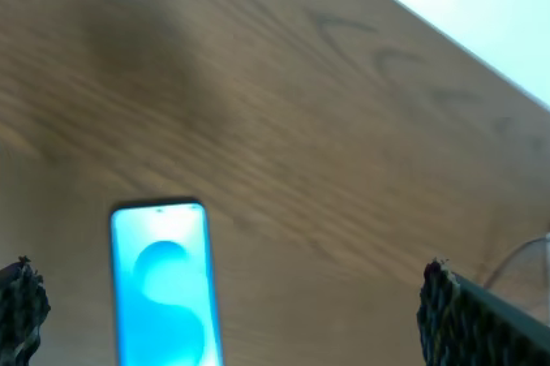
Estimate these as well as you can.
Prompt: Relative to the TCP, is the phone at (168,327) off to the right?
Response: No

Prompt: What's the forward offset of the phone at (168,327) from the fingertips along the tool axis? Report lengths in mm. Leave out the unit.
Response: 146

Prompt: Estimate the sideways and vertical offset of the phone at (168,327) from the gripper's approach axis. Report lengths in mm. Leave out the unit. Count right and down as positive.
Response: (-49, 184)

